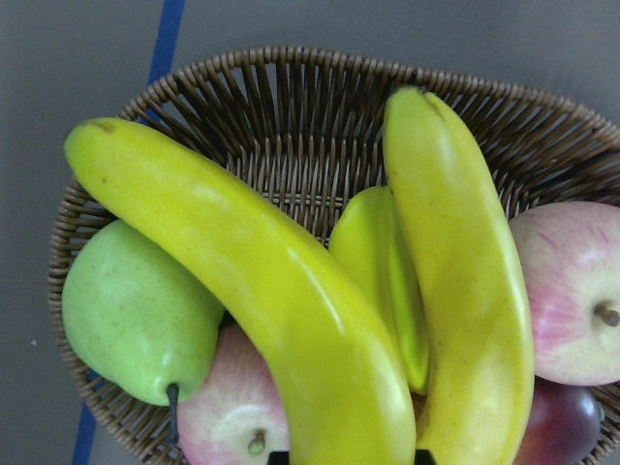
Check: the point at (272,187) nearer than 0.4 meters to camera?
yes
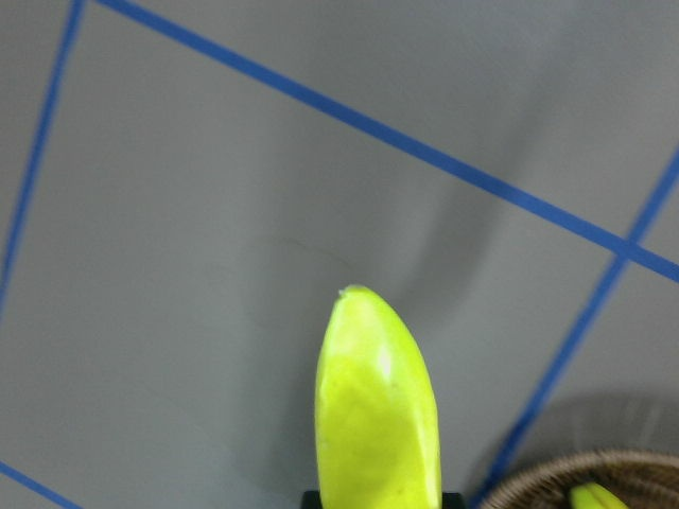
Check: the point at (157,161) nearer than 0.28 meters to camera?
no
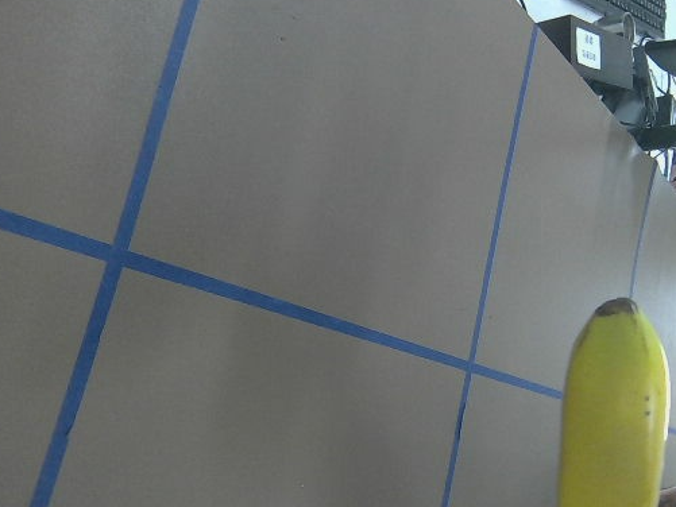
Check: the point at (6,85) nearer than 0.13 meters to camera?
no
